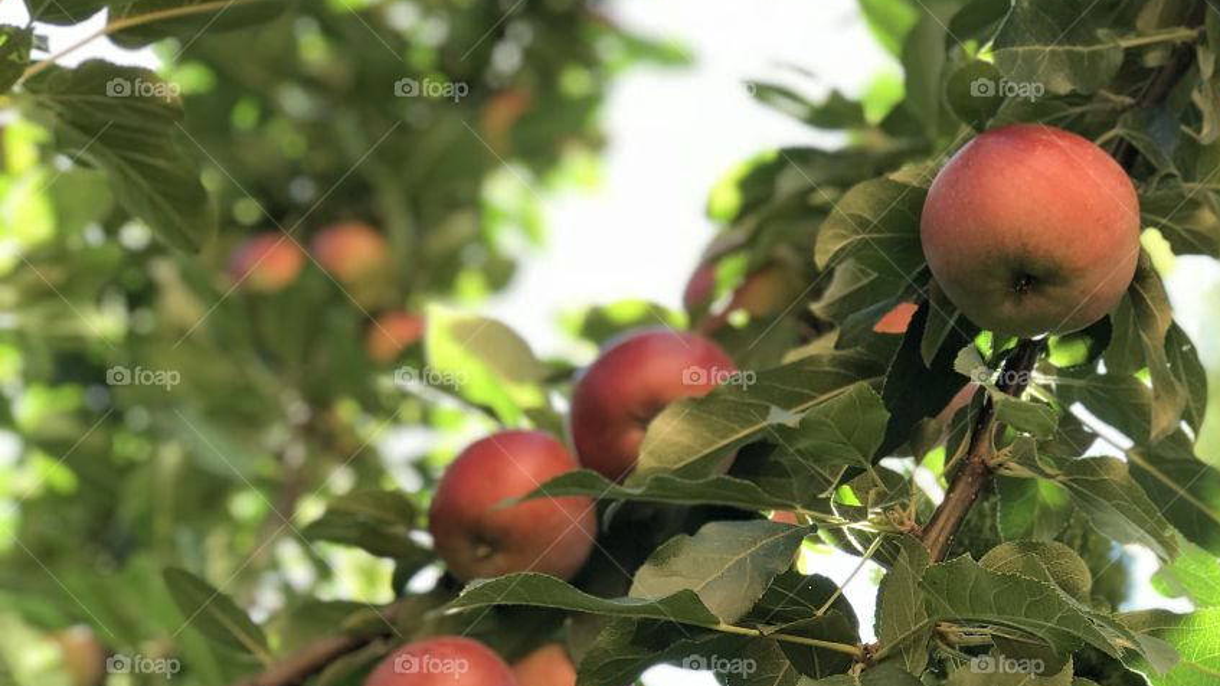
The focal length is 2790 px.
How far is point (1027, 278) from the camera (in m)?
0.989
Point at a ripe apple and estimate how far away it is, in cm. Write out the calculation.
Position in the image: (1032, 231)
Edge pixels: (922, 205), (1137, 257)
Span in the image = sqrt((1137 - 922)^2 + (257 - 205)^2) = 221 px
Actual span ≈ 7.8 cm
Distance = focal length * actual span / span in the image = 2790 * 7.8 / 221 = 98.5 cm
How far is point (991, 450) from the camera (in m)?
0.973
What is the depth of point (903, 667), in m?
0.909
